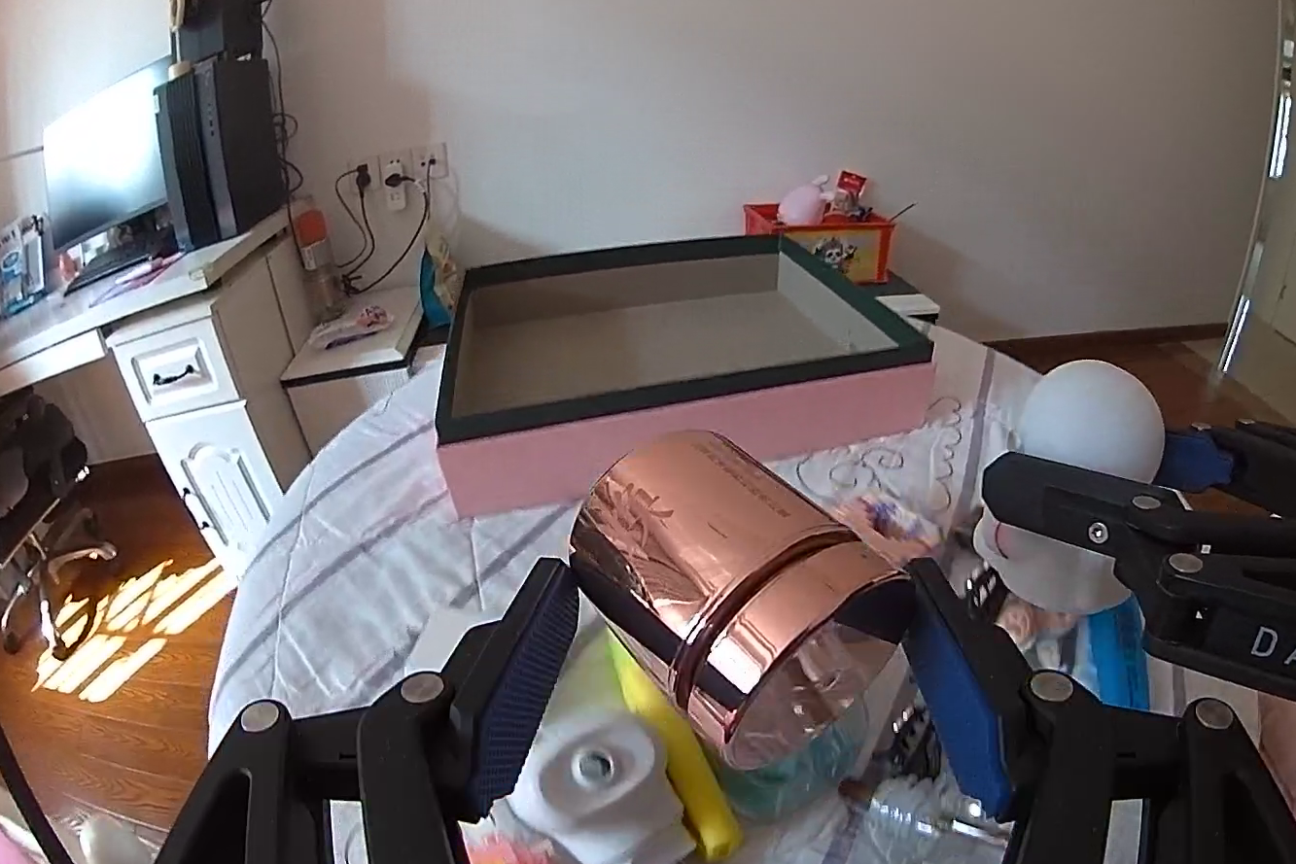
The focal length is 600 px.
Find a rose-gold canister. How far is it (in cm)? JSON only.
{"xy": [757, 607], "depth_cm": 8.3}
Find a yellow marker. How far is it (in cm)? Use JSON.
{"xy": [709, 818], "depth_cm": 15.2}
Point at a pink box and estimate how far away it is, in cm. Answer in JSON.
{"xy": [590, 354], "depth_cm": 43.5}
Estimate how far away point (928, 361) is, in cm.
34.4
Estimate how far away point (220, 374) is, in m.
0.781
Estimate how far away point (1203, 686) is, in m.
0.187
